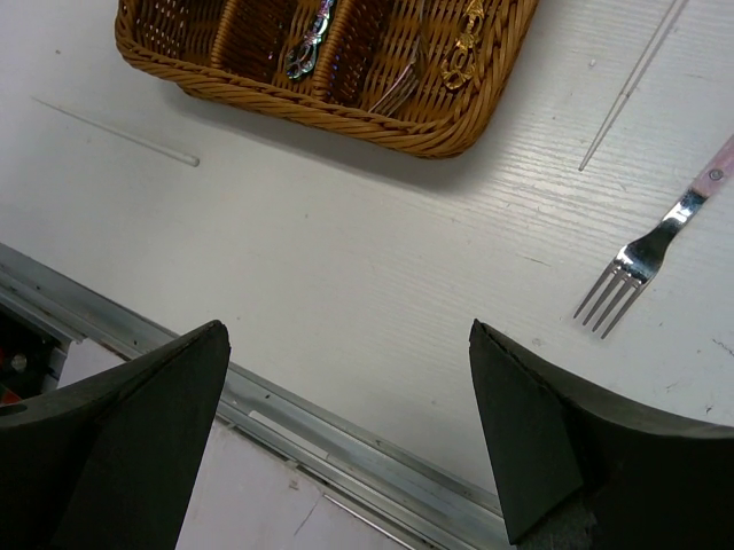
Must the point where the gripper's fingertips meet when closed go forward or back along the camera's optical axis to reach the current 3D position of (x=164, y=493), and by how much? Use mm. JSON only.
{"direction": "back", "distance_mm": 47}

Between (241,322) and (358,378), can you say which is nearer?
(358,378)

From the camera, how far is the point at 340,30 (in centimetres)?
27.4

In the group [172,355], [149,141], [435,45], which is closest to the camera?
[172,355]

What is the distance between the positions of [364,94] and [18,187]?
396 mm

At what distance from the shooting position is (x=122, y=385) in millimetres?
89

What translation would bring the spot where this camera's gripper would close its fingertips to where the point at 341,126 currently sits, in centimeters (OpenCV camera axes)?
(-1.0, -11.1, 12.4)

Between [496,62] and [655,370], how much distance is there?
20.2cm

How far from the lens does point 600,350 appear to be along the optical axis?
277mm

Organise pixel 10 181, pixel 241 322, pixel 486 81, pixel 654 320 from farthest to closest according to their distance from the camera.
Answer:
pixel 10 181
pixel 241 322
pixel 654 320
pixel 486 81

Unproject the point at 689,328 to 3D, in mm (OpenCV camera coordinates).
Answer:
(189, 27, 261)

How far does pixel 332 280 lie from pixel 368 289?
0.031 metres

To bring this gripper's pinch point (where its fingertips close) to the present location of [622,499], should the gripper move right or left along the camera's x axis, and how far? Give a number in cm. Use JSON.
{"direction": "right", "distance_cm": 4.2}

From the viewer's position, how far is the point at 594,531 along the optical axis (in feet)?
0.235

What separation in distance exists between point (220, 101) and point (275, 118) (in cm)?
4.6

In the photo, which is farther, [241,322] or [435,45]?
[241,322]

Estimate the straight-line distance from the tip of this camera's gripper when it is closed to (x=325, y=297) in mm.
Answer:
196

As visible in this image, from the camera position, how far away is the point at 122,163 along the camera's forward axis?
1.373 ft

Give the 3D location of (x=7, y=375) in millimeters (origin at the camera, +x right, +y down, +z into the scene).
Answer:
(-364, 94, 448)

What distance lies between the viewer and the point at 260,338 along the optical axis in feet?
1.193

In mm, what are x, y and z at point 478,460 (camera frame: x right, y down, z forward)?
(75, 121, 302)

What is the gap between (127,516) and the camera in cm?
8.7

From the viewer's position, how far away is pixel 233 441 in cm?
36.4

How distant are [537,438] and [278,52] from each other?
0.352m

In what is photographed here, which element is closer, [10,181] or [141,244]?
[141,244]

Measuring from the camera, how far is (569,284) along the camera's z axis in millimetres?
284
